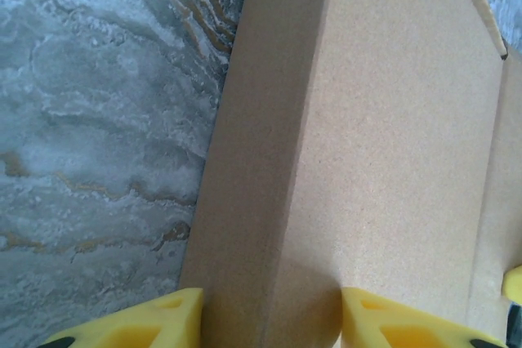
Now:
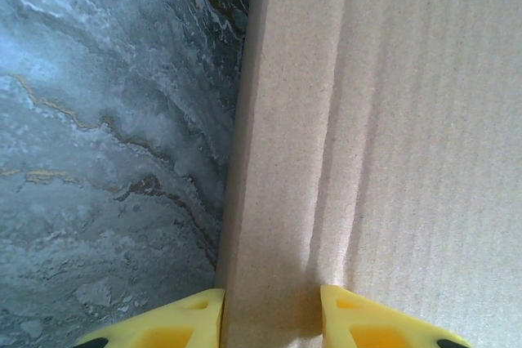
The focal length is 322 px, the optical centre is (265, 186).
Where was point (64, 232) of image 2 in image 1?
[112, 286]
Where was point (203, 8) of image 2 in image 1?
[209, 56]
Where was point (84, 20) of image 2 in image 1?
[101, 109]
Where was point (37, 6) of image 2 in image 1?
[61, 112]
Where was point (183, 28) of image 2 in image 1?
[192, 81]
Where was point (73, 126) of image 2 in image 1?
[106, 199]
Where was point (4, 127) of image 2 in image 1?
[52, 215]
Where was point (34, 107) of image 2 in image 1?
[72, 193]
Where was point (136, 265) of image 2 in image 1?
hidden
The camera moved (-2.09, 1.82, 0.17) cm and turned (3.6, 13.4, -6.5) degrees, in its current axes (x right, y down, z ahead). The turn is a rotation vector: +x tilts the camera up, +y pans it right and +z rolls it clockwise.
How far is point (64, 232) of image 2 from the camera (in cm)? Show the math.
In image 1: (112, 286)
Lens distortion: small
Without the rotation = (112, 286) rotated by (-3.6, -13.4, 6.5) degrees = (-14, 301)
Shift in x = -14 - 64 = -78 px
Pixels from centre = -14 - 265 = -279 px
Depth = (focal length * move right - pixels from centre * move ahead) / shift = (322 * (-2.09) - (-279) * 0.17) / (-78) = (-672.98 - (-47.43)) / (-78) = -625.55 / (-78) = 8.0 cm
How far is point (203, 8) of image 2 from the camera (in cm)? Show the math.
In image 1: (209, 56)
Lens distortion: small
Without the rotation = (209, 56) rotated by (-3.6, -13.4, 6.5) degrees = (144, 61)
Shift in x = 144 - 203 = -59 px
Pixels from centre = 144 - 265 = -121 px
Depth = (focal length * move right - pixels from centre * move ahead) / shift = (322 * (-2.09) - (-121) * 0.17) / (-59) = (-672.98 - (-20.57)) / (-59) = -652.41 / (-59) = 11.1 cm
